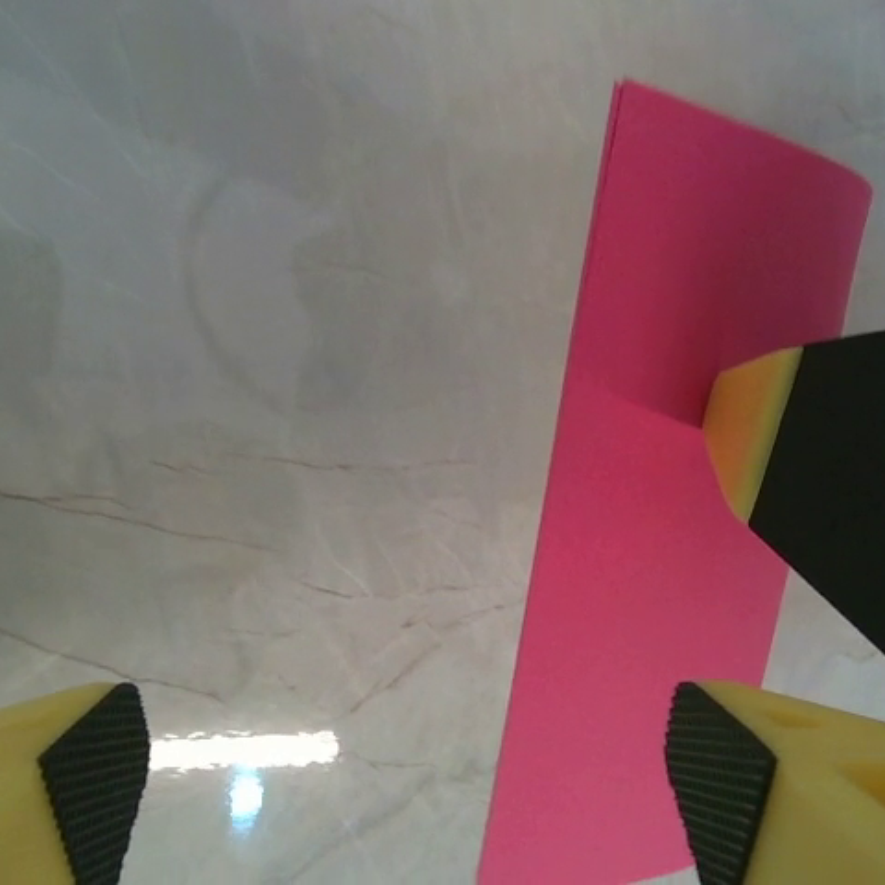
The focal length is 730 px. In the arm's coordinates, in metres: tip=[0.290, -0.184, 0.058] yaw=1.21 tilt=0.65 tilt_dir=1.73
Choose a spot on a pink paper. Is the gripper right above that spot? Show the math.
Pink paper: at (727, 229)
Where the gripper would land: (274, 618)
Gap right in the image ≈ 0.118 m
Gap up in the image ≈ 0.073 m
Image right, in the arm's axes = (cos(yaw), sin(yaw)) = (cos(1.21), sin(1.21)) = (0.353, 0.936)
Image up, in the arm's axes = (-sin(yaw), cos(yaw)) = (-0.936, 0.353)
Move = gap right · image right + gap up · image up = 0.118 · (0.353, 0.936) + 0.073 · (-0.936, 0.353) = (-0.027, 0.136) m
Goal = tip + move = (0.290, -0.184) + (-0.027, 0.136) = (0.263, -0.048) m
Distance to move = √((-0.027)² + 0.136²) = 0.139 m
Lined up (within 0.02 m)? 0.139 ≥ 0.02, so no
